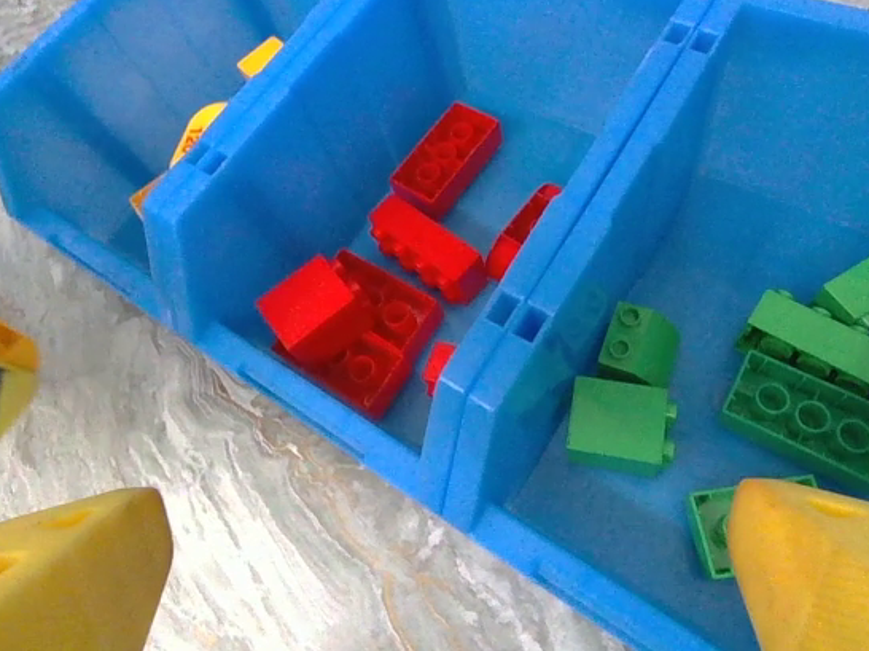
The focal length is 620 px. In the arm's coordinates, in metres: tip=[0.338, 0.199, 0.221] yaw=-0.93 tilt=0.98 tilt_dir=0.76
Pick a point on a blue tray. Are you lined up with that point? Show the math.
Blue tray: pixel (788, 150)
Where the gripper would land if lowered straight down: (535, 593)
Error right in the picture ≈ 0.137 m
Error up in the picture ≈ 0.177 m
Picture right, in the arm's axes = (cos(yaw), sin(yaw)) = (cos(-0.93), sin(-0.93)) = (0.598, -0.802)
Picture up, in the arm's axes = (-sin(yaw), cos(yaw)) = (0.802, 0.598)
Move = error right · picture right + error up · picture up = 0.137 · (0.598, -0.802) + 0.177 · (0.802, 0.598) = (0.224, -0.004) m
New position = tip + move = (0.338, 0.199) + (0.224, -0.004) = (0.562, 0.195) m
Length of the move = √(0.224² + (-0.004)²) = 0.224 m
Lined up (within 0.02 m)? 0.224 ≥ 0.02, so no
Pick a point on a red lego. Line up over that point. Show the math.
Red lego: pixel (460, 144)
Where the gripper would land if lowered straight down: (535, 593)
Error right in the picture ≈ -0.020 m
Error up in the picture ≈ 0.231 m
Picture right, in the arm's axes = (cos(yaw), sin(yaw)) = (cos(-0.93), sin(-0.93)) = (0.598, -0.802)
Picture up, in the arm's axes = (-sin(yaw), cos(yaw)) = (0.802, 0.598)
Move = error right · picture right + error up · picture up = -0.020 · (0.598, -0.802) + 0.231 · (0.802, 0.598) = (0.173, 0.154) m
New position = tip + move = (0.338, 0.199) + (0.173, 0.154) = (0.511, 0.353) m
Length of the move = √(0.173² + 0.154²) = 0.232 m
Lined up already (within 0.02 m)? 0.232 ≥ 0.02, so no
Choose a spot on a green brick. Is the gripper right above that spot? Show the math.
Green brick: pixel (842, 436)
Where the gripper would land if lowered straight down: (535, 593)
Error right in the picture ≈ 0.132 m
Error up in the picture ≈ 0.052 m
Picture right, in the arm's axes = (cos(yaw), sin(yaw)) = (cos(-0.93), sin(-0.93)) = (0.598, -0.802)
Picture up, in the arm's axes = (-sin(yaw), cos(yaw)) = (0.802, 0.598)
Move = error right · picture right + error up · picture up = 0.132 · (0.598, -0.802) + 0.052 · (0.802, 0.598) = (0.121, -0.075) m
New position = tip + move = (0.338, 0.199) + (0.121, -0.075) = (0.459, 0.124) m
Length of the move = √(0.121² + (-0.075)²) = 0.142 m
Lined up (within 0.02 m)? 0.142 ≥ 0.02, so no
